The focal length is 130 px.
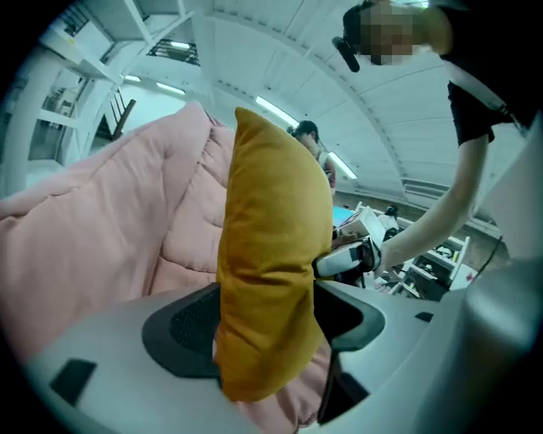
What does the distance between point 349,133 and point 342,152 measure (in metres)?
0.90

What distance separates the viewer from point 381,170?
2946mm

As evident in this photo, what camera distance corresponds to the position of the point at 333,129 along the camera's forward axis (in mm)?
2655

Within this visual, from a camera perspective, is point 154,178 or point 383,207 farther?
point 383,207

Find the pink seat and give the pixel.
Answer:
[93,246]

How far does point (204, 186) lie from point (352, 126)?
335.3 cm

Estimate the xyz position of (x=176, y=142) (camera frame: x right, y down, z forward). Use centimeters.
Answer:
(-21.6, -17.1, 22.7)

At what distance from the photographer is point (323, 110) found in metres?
2.25

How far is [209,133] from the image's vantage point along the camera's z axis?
14.74 inches

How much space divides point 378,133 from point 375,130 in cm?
13.1

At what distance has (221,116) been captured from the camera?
3.78 metres

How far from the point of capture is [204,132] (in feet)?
1.11

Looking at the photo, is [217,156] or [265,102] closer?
[217,156]

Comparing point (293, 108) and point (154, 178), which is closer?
point (154, 178)

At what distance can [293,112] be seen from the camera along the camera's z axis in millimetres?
2786

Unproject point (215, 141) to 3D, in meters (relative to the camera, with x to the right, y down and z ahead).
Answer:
(-0.198, -0.272, 0.391)

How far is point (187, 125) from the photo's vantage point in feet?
0.84

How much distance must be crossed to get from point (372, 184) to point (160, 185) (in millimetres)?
5446
